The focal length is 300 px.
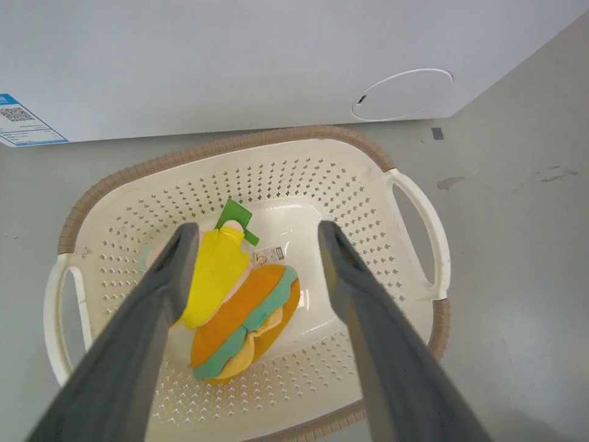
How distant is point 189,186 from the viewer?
31.4 centimetres

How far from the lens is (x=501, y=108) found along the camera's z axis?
531mm

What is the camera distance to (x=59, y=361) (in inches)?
8.40

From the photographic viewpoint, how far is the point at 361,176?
1.055ft

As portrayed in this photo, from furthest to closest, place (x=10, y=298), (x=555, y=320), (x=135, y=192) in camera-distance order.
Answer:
1. (x=555, y=320)
2. (x=10, y=298)
3. (x=135, y=192)

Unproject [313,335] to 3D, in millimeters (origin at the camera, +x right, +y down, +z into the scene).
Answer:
(24, 145, 381)

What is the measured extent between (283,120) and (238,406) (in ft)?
1.12

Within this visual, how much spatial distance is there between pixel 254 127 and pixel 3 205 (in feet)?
1.21

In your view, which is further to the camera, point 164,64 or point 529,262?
point 529,262

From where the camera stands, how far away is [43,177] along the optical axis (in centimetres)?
39.6

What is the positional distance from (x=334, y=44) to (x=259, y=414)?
0.34m

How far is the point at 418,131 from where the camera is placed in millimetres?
496

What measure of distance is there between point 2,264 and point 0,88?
0.24 metres

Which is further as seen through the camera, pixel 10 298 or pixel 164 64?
pixel 10 298

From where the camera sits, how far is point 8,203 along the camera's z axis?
15.09 inches

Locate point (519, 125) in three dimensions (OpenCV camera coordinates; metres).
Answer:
(0.374, -0.159, 0.530)

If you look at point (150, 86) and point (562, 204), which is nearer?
point (150, 86)

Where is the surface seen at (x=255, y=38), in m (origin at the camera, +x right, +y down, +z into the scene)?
(-0.034, -0.161, 0.269)

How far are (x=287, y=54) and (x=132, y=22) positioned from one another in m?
0.14

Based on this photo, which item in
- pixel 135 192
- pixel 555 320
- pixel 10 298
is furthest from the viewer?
pixel 555 320

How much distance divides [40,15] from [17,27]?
0.03 metres

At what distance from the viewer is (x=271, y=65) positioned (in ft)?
1.00

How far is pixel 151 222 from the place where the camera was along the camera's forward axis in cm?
34.1
